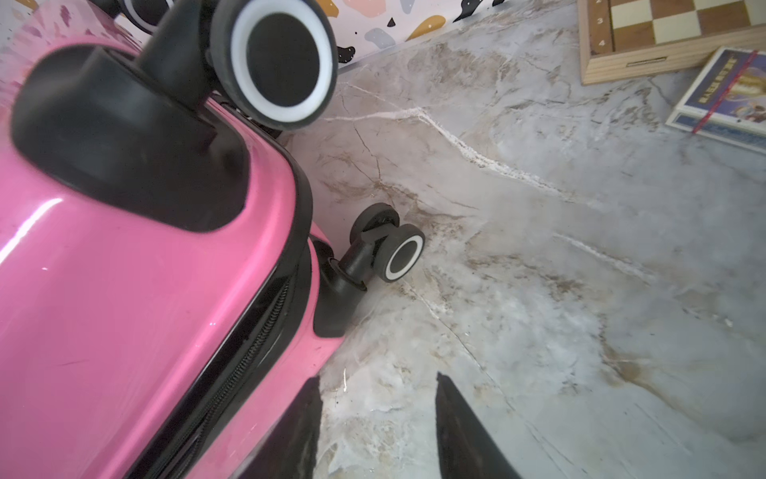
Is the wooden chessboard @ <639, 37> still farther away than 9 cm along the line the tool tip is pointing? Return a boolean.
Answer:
True
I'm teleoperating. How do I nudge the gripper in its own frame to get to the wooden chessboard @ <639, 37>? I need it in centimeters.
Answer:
21.4 to the right / 12.7 up / 20.6 forward
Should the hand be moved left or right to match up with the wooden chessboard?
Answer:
right
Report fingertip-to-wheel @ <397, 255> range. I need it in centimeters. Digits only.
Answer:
14.1
